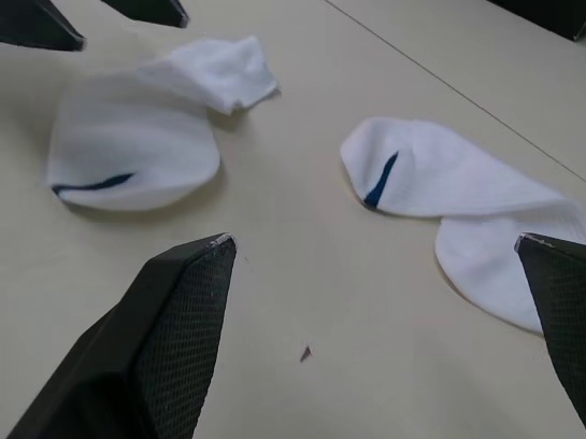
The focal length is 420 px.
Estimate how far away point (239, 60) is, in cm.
30.1
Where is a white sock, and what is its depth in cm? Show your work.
Position in the image: (132, 143)
Opposite edges: (48, 170), (275, 89)
Apparent size = √((275 - 48)² + (170 - 89)²) = 241 px
Actual size ≈ 14.1 cm
Distance = focal length · actual size / apparent size = 420 · 14.1 / 241 = 24.6 cm
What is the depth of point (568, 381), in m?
0.080
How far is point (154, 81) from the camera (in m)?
0.269
